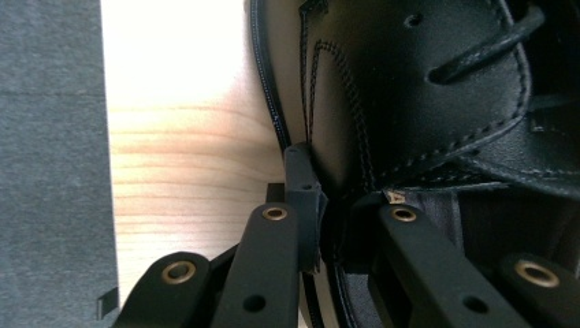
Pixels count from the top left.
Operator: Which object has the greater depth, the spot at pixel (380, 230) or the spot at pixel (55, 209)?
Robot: the spot at pixel (55, 209)
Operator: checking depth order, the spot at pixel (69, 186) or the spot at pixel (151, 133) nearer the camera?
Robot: the spot at pixel (151, 133)
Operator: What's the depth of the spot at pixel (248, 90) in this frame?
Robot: 0.166 m
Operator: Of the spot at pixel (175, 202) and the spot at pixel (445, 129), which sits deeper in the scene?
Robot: the spot at pixel (175, 202)
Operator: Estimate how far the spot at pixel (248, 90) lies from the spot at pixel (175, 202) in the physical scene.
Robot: 0.076 m
